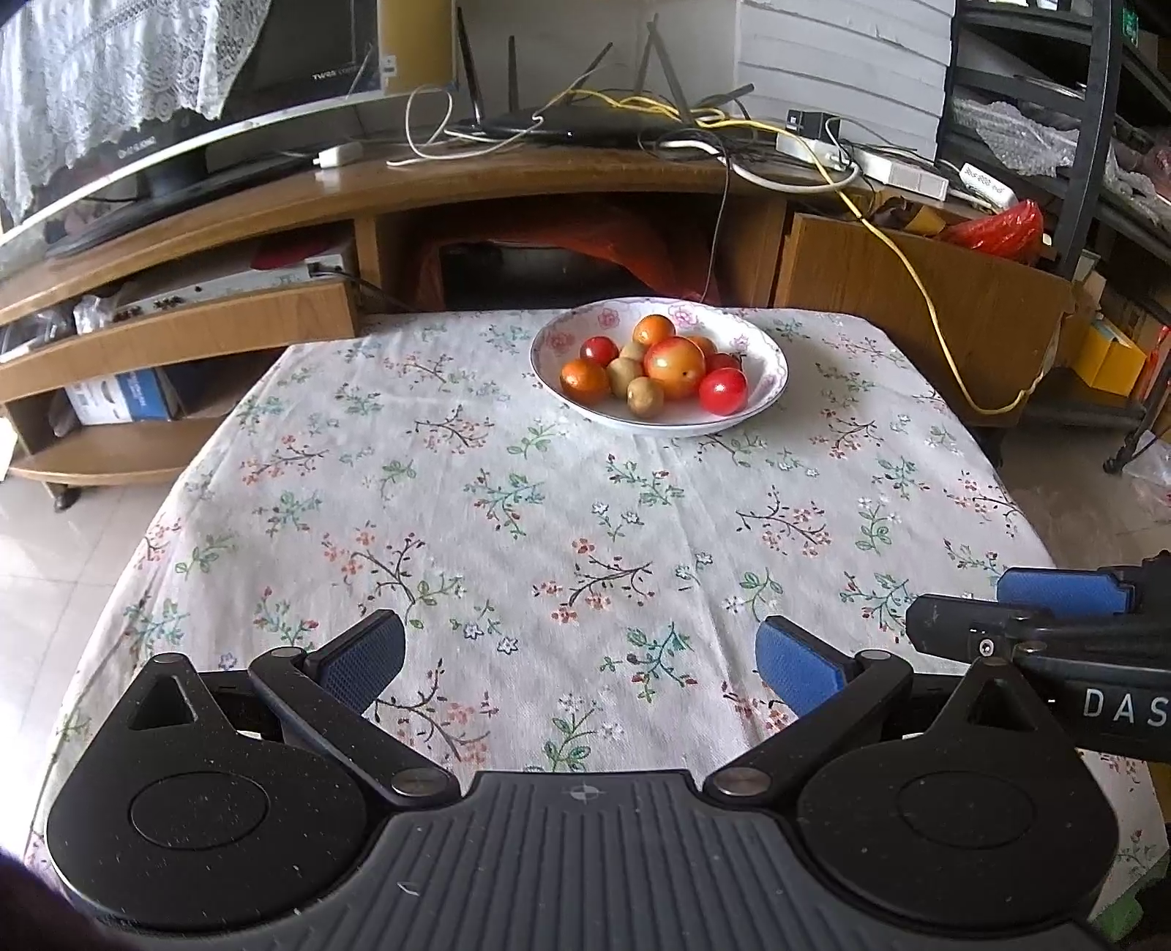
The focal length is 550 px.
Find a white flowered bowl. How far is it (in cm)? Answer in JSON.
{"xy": [761, 343], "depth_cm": 38.9}
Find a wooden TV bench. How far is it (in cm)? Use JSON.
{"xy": [513, 183], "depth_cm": 41.3}
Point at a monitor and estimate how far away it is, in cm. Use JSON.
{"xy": [183, 147], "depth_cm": 46.4}
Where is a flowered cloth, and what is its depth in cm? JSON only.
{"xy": [513, 513], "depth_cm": 30.4}
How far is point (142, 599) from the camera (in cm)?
22.6
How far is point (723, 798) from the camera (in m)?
0.059
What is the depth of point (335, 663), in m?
0.102
